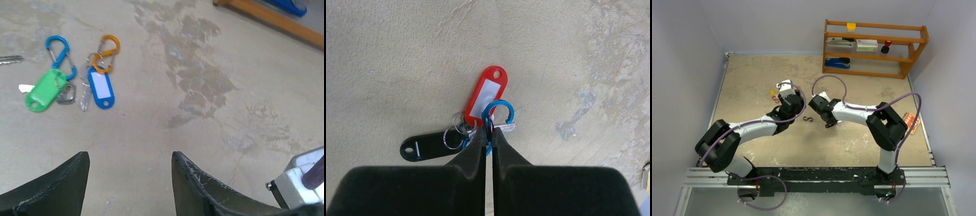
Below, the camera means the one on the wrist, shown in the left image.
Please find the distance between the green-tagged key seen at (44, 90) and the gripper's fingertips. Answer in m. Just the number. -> 0.135
